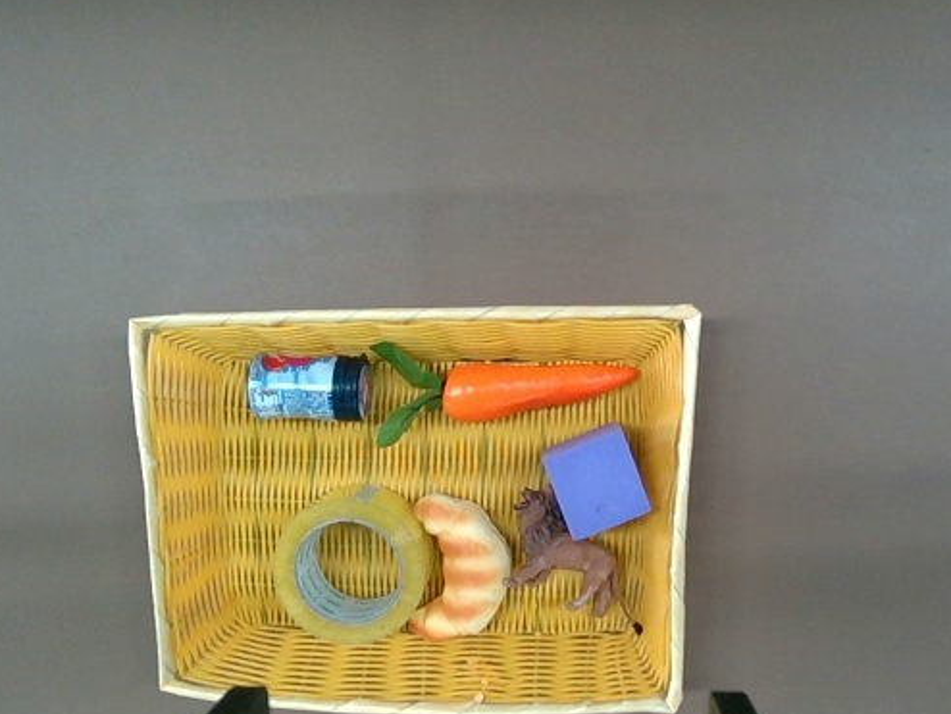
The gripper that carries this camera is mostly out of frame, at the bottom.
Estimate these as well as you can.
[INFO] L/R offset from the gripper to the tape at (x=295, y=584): left by 16.9 centimetres
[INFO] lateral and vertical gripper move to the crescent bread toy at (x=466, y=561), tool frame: left by 4.4 centimetres and down by 7.6 centimetres
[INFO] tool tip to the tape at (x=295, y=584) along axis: 37.5 centimetres
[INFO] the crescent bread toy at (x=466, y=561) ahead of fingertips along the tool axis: 38.3 centimetres
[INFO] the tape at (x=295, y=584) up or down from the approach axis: down
